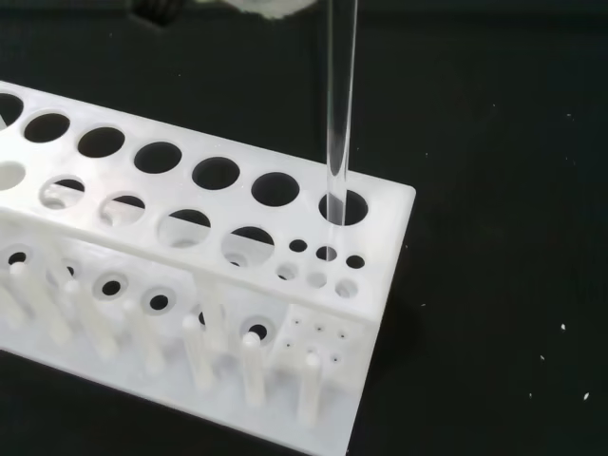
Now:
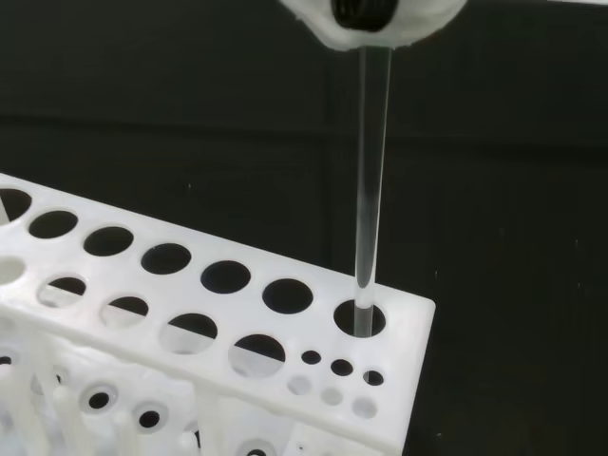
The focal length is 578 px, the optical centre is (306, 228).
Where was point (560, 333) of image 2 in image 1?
[542, 209]
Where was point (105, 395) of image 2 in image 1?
[117, 283]
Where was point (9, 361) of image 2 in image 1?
[23, 257]
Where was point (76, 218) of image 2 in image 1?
[68, 120]
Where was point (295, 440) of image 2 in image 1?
[291, 316]
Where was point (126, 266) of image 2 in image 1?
[121, 166]
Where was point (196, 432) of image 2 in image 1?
[200, 314]
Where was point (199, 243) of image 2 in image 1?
[189, 141]
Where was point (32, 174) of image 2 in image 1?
[21, 71]
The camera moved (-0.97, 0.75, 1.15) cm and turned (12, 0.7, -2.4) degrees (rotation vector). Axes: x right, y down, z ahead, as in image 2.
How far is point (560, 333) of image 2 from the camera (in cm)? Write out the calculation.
Match in image 1: (542, 209)
Lens distortion: small
Without the rotation = (542, 209) rotated by (-12, -0.7, 2.4) degrees = (536, 341)
Parallax in x = 536 - 560 = -24 px
Pixels from centre = 536 - 306 = 230 px
Depth = (focal length * move right - pixels from centre * move ahead) / parallax = (578 * (-0.97) - 230 * 1.15) / (-24) = (-560.66 - 264.5) / (-24) = -825.16 / (-24) = 34.4 cm
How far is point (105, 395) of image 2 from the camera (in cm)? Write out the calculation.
Match in image 1: (117, 283)
Lens distortion: small
Without the rotation = (117, 283) rotated by (-12, -0.7, 2.4) degrees = (96, 401)
Parallax in x = 96 - 105 = -9 px, too small to triangulate
Depth by eye ~ 30.0 cm
